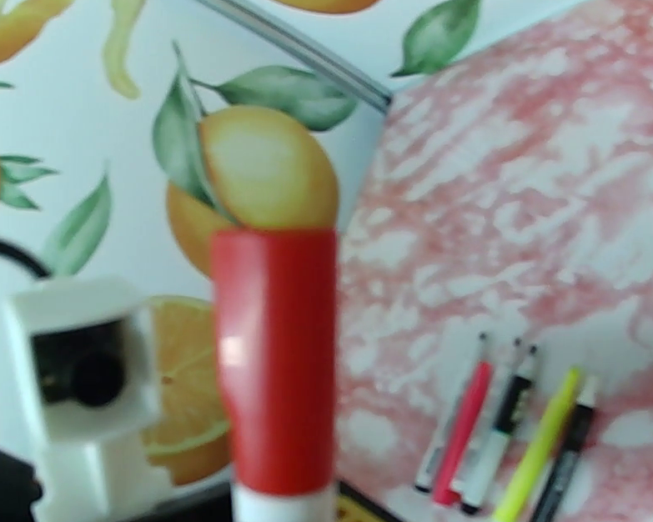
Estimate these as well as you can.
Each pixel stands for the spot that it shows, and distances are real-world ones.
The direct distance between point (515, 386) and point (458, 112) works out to 38 centimeters.
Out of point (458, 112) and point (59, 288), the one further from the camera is point (458, 112).
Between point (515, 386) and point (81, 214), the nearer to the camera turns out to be point (515, 386).
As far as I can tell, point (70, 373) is 14 centimeters from the camera.
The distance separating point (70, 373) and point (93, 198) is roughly 62 centimeters.
